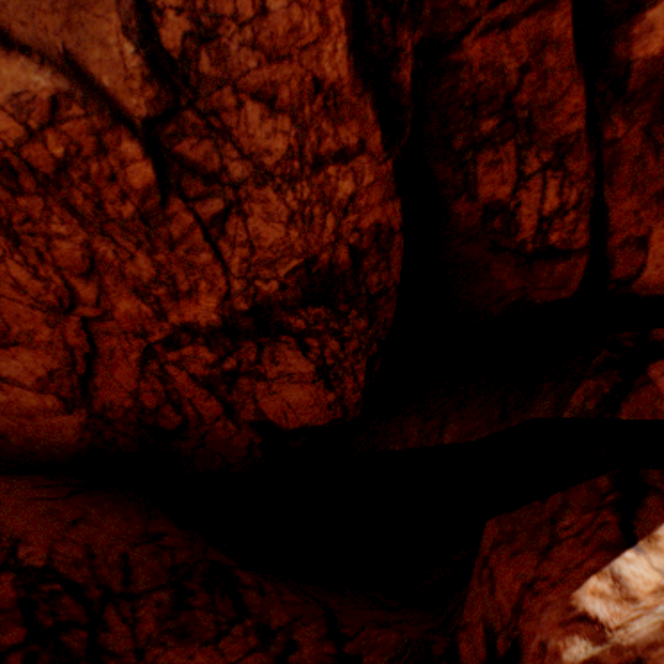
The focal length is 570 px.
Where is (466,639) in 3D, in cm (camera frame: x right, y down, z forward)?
(117, 265, 472)

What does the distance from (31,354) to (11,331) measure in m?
0.38

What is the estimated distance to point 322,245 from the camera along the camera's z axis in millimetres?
6523

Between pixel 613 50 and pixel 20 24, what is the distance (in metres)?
6.03

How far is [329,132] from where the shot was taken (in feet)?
19.4

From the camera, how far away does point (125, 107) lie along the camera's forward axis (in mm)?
6226

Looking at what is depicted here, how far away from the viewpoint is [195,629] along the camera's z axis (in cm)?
616

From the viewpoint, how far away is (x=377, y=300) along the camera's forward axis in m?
7.01

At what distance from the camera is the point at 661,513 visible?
14.4ft

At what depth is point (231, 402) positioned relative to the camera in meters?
8.20

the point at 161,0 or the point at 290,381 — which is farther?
the point at 290,381

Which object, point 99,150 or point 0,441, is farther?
point 0,441

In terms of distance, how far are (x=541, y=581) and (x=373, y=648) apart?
2.15 meters

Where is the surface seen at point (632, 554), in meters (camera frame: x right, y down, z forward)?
(2.32, 1.71, 4.12)

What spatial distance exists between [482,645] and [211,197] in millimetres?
5200

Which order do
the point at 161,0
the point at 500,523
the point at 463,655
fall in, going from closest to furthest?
1. the point at 463,655
2. the point at 500,523
3. the point at 161,0

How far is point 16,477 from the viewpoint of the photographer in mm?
8203

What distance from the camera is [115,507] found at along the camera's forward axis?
8.03 m

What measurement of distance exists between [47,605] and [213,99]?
553 centimetres

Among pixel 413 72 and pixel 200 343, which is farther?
pixel 200 343

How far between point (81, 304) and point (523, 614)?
19.8 feet

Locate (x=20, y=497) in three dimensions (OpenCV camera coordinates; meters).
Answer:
(-3.90, 2.11, 7.62)

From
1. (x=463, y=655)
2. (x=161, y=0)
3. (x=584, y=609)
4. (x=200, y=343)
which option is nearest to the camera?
(x=584, y=609)
